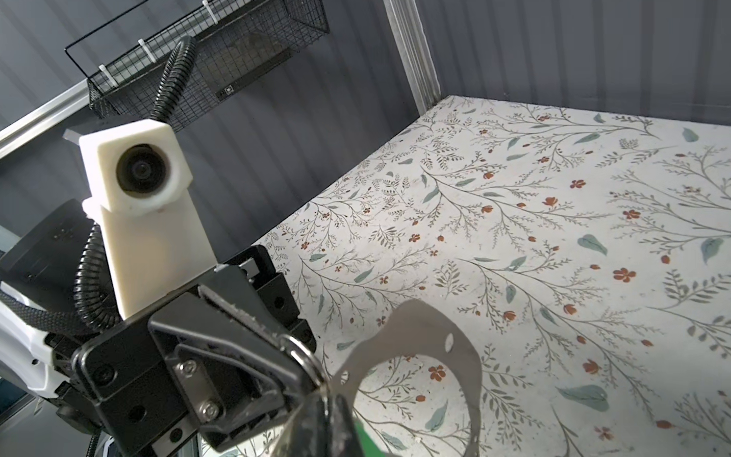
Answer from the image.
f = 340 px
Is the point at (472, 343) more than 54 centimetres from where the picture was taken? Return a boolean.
false
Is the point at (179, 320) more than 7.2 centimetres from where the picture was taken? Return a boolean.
true
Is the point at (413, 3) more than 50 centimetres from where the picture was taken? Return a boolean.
true
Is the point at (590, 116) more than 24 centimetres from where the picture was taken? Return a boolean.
true
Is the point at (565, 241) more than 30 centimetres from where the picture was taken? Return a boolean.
true
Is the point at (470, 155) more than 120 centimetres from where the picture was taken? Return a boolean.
false
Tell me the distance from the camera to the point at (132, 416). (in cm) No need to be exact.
14 centimetres
